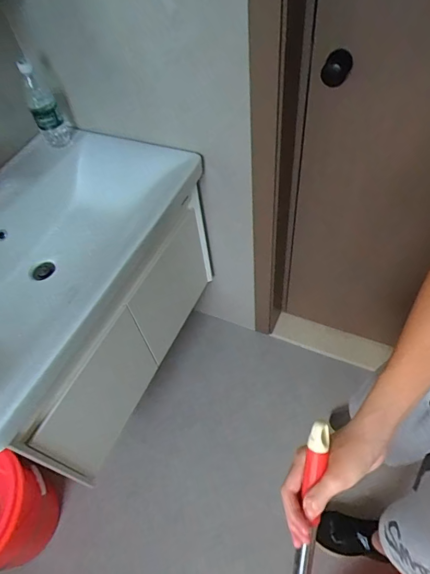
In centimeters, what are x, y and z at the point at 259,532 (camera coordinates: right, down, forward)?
(14.3, 78.5, 123.5)

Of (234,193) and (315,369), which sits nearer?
(234,193)

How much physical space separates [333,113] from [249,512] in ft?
3.93

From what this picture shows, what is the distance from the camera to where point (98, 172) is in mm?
1053

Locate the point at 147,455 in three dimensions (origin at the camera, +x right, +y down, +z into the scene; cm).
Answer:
(-23.2, 58.1, 133.7)

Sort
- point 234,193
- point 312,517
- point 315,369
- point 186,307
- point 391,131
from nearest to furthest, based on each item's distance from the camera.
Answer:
point 312,517 → point 391,131 → point 234,193 → point 186,307 → point 315,369

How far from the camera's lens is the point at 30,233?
1.00 metres

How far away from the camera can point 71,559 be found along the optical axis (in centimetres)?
118.9

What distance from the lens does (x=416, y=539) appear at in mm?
606

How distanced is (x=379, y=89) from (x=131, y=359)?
0.99 meters

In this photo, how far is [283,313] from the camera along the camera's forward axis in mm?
1598

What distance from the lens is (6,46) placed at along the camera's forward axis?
2.629ft

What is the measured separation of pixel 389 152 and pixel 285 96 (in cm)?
31.1

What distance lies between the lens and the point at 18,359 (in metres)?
0.80

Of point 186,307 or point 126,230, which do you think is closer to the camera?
point 126,230

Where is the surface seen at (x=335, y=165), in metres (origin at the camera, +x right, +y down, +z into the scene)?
(0.295, -0.296, 0.947)

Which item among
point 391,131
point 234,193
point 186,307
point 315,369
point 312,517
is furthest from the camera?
point 315,369

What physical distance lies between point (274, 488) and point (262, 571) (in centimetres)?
23.3

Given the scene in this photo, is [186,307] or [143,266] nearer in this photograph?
[143,266]

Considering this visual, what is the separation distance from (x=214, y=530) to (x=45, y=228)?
3.478 ft

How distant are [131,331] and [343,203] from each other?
0.72 meters

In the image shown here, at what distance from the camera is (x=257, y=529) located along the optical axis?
4.066 feet

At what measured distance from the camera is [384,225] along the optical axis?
1.10 meters
